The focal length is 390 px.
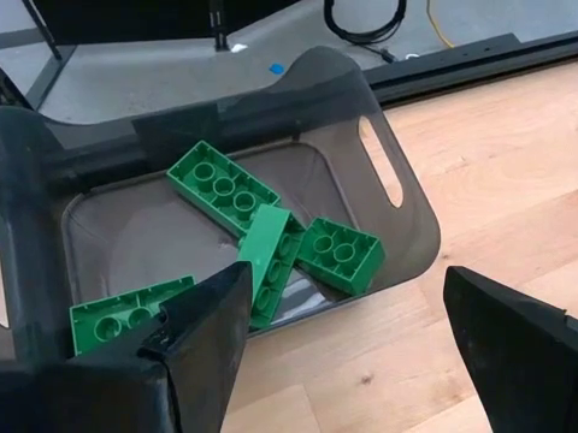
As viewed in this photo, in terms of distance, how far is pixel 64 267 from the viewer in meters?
0.239

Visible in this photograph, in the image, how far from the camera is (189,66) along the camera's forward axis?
4.412ft

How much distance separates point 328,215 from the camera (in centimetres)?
26.8

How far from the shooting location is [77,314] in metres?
0.209

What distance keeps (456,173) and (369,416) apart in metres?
0.182

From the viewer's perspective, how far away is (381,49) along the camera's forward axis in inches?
56.11

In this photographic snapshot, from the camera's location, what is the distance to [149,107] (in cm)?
127.2

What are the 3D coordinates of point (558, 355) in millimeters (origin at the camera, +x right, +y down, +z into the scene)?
(43, 22, 59)

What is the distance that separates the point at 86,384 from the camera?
0.044m

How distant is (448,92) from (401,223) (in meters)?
0.168

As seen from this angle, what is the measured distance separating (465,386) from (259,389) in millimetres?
124

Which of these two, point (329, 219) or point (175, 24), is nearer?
point (329, 219)

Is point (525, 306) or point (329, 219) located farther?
point (329, 219)

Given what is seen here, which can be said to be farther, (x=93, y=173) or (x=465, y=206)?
(x=465, y=206)

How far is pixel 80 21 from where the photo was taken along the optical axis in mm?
1247

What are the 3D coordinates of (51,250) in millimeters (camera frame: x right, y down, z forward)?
(-137, 20, 233)

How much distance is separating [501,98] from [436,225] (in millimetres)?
210
